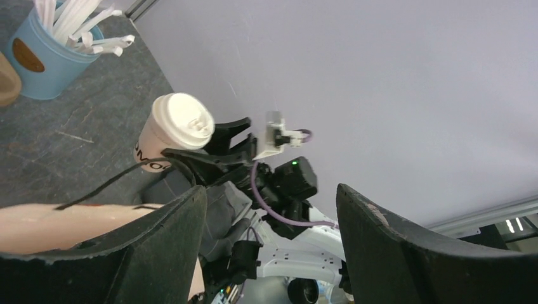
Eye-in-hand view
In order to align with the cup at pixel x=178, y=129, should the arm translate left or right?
left
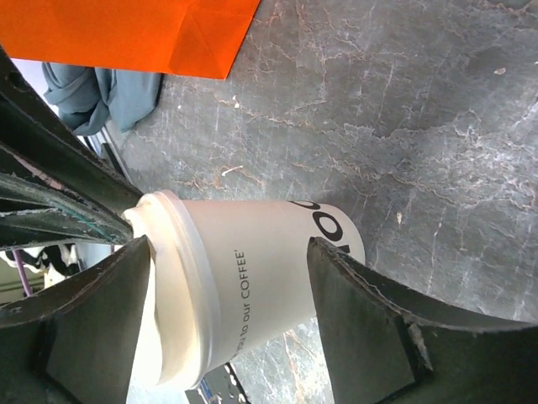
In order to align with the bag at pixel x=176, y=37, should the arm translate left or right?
left
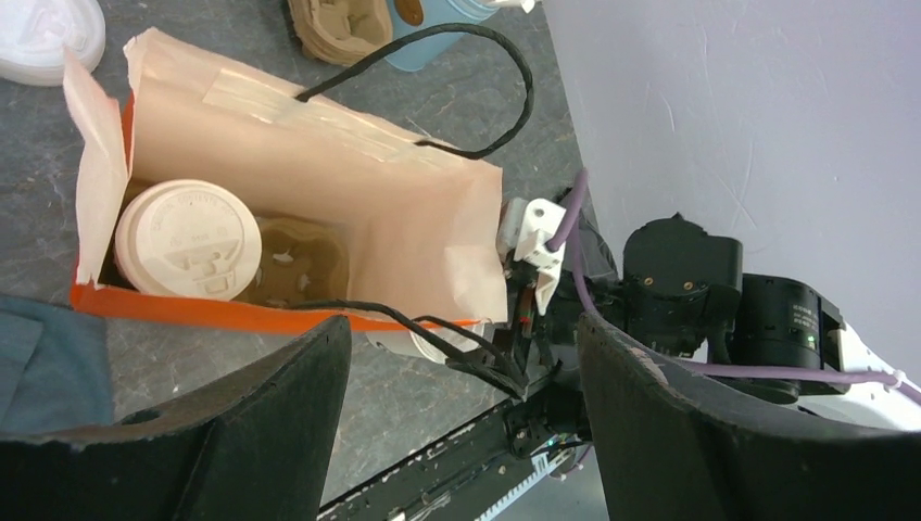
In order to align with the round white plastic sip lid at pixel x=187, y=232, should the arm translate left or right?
left
